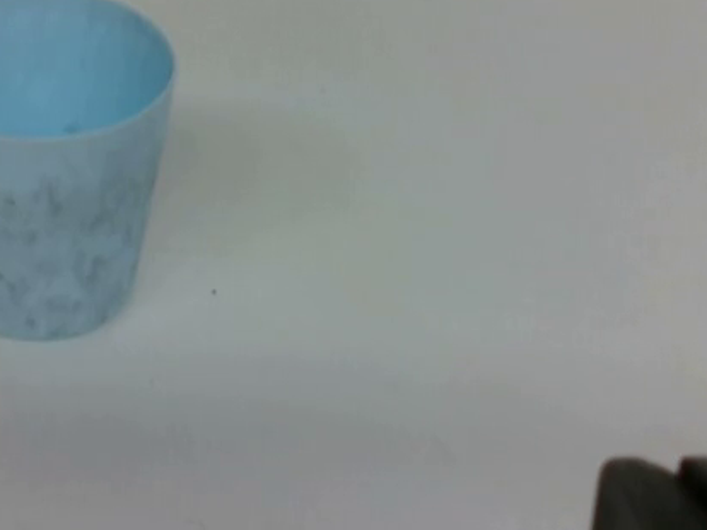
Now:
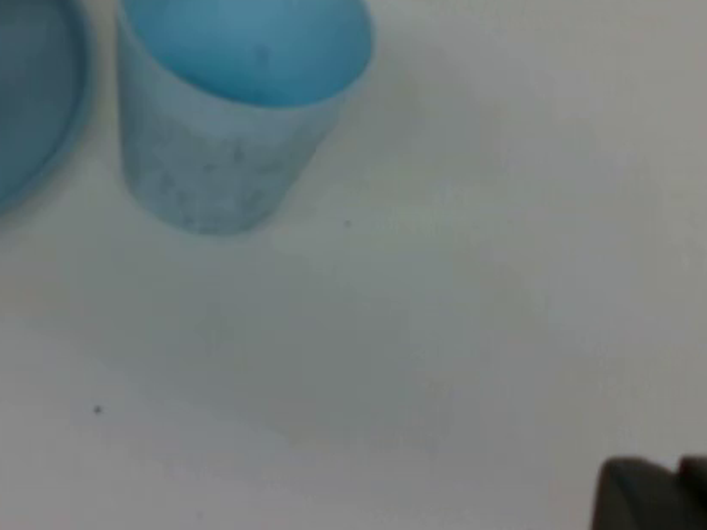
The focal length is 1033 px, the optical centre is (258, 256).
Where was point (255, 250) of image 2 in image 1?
[120, 342]
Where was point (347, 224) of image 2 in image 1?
[218, 295]
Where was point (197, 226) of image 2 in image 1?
[46, 329]
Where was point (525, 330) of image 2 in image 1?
[438, 353]
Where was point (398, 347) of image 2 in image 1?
[306, 402]
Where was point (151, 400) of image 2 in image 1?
[28, 527]
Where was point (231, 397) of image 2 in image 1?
[125, 499]
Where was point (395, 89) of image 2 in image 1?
[236, 164]
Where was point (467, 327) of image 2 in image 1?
[375, 364]
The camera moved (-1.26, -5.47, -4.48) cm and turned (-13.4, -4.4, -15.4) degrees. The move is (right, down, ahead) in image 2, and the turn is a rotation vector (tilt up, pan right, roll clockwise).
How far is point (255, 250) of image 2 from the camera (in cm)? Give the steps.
In image 1: (120, 342)
Lens distortion: small
Corrected for the turn = (120, 342) rotated by (13.4, 4.4, 15.4) degrees = (213, 73)
Disparity in y = 73 − 250 = -177 px
Pixels from centre = 73 − 256 = -183 px
Depth = (focal length × move down − pixels from centre × move ahead) / disparity = (1033 × (-5.47) − (-183) × (-4.48)) / (-177) = (-5650.51 − 819.84) / (-177) = -6470.35 / (-177) = 36.6 cm
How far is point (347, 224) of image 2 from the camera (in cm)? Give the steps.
In image 1: (218, 295)
Lens distortion: small
Corrected for the turn = (218, 295) rotated by (13.4, 4.4, 15.4) degrees = (321, 52)
Disparity in y = 52 − 224 = -172 px
Pixels from centre = 52 − 256 = -204 px
Depth = (focal length × move down − pixels from centre × move ahead) / disparity = (1033 × (-5.47) − (-204) × (-4.48)) / (-172) = (-5650.51 − 913.92) / (-172) = -6564.43 / (-172) = 38.2 cm
